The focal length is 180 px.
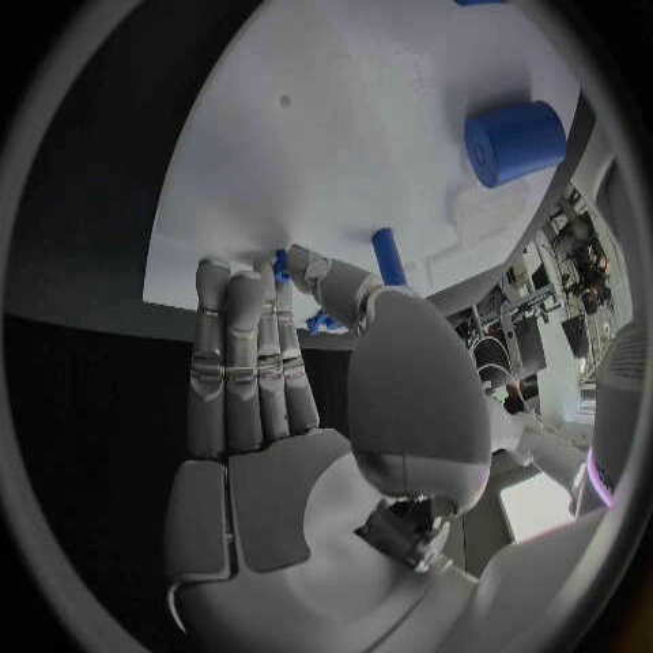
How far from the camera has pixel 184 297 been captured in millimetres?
152

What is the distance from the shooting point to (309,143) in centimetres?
6.8

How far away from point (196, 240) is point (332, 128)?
0.096 m

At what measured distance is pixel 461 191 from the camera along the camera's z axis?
0.102 meters

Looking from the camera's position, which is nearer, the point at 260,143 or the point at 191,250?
the point at 260,143

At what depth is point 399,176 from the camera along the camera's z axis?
0.091 meters

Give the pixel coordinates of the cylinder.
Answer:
(516,143)

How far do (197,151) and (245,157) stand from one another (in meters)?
0.022

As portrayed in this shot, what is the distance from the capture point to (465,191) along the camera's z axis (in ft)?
0.333

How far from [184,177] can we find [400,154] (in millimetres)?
112

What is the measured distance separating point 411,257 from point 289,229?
137mm

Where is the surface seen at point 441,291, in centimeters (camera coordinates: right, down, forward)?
(24.5, -5.5, 32.5)

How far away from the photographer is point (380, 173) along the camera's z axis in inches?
3.48

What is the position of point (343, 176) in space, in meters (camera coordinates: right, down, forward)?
(0.012, -0.065, 0.086)

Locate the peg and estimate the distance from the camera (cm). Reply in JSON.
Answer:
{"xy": [391, 255], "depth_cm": 11.6}

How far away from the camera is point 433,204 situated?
115 millimetres

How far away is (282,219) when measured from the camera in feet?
0.341

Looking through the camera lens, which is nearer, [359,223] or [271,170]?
[271,170]

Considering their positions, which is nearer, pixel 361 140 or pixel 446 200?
pixel 361 140
